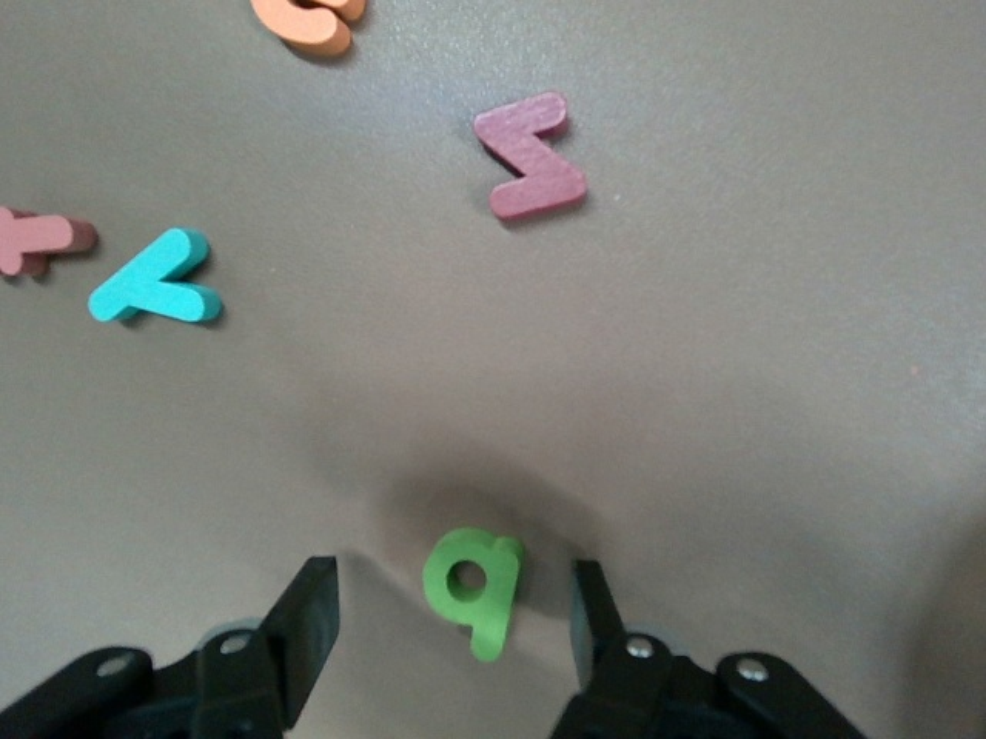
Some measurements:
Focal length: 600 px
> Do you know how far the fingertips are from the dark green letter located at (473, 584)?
6 mm
